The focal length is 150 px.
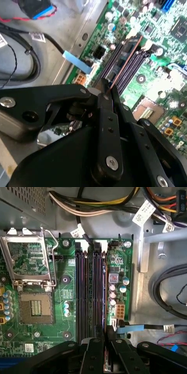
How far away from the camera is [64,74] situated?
0.199 meters

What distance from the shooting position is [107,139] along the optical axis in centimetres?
7.4

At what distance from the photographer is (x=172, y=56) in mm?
185

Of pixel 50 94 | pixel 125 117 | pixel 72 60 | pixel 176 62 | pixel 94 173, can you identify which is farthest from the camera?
pixel 176 62

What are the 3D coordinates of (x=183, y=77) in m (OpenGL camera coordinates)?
(0.118, 0.021, -0.196)

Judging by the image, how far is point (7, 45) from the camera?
18.5 centimetres

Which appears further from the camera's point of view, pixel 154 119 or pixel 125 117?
pixel 154 119

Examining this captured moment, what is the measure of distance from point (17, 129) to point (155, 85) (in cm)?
17.8

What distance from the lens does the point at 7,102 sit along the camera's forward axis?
2.71 inches

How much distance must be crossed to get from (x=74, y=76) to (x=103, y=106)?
91 millimetres

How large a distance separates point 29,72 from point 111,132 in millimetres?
158

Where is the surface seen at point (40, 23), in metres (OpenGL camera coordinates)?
(-0.061, 0.081, -0.180)

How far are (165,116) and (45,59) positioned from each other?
0.595 ft

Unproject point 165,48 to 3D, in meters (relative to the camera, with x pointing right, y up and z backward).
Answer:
(0.086, 0.054, -0.181)

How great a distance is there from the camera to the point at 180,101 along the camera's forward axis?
210 mm

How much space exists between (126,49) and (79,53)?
55 millimetres

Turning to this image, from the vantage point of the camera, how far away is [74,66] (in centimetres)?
18.8

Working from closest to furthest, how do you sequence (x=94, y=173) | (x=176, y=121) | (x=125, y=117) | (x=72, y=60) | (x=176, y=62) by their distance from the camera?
(x=94, y=173), (x=125, y=117), (x=72, y=60), (x=176, y=62), (x=176, y=121)

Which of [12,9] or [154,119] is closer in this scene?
[12,9]

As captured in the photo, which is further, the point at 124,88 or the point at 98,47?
the point at 124,88

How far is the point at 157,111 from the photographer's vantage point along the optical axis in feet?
0.692

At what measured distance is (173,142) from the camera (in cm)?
23.4

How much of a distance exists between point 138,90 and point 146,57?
46 millimetres
